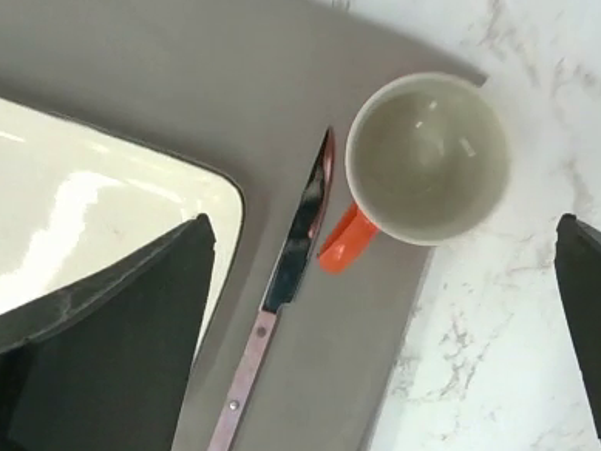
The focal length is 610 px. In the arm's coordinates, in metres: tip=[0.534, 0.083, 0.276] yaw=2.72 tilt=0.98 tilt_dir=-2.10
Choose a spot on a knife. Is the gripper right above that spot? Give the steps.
Knife: pixel (295, 252)
Where the gripper would land: (334, 224)
Error right in the image: about -0.020 m
Error up in the image: about -0.018 m
Image right, in the arm's axes = (cos(yaw), sin(yaw)) = (cos(2.72), sin(2.72)) = (-0.912, 0.409)
Image up, in the arm's axes = (-sin(yaw), cos(yaw)) = (-0.409, -0.912)
Move = error right * image right + error up * image up = -0.020 * (-0.912, 0.409) + (-0.018) * (-0.409, -0.912) = (0.026, 0.008) m
Target = tip + move = (0.534, 0.083) + (0.026, 0.008) = (0.560, 0.091) m
Length of the move = sqrt(0.026^2 + 0.008^2) = 0.027 m
Lined up (within 0.02 m)? 0.027 >= 0.02, so no
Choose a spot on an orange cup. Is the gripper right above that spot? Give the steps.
Orange cup: pixel (427, 147)
Where the gripper would land: (334, 224)
Error right in the image: about 0.062 m
Error up in the image: about 0.048 m
Image right, in the arm's axes = (cos(yaw), sin(yaw)) = (cos(2.72), sin(2.72)) = (-0.912, 0.409)
Image up, in the arm's axes = (-sin(yaw), cos(yaw)) = (-0.409, -0.912)
Move = error right * image right + error up * image up = 0.062 * (-0.912, 0.409) + 0.048 * (-0.409, -0.912) = (-0.076, -0.018) m
Target = tip + move = (0.534, 0.083) + (-0.076, -0.018) = (0.458, 0.065) m
Length of the move = sqrt((-0.076)^2 + (-0.018)^2) = 0.078 m
Lined up (within 0.02 m)? 0.078 >= 0.02, so no
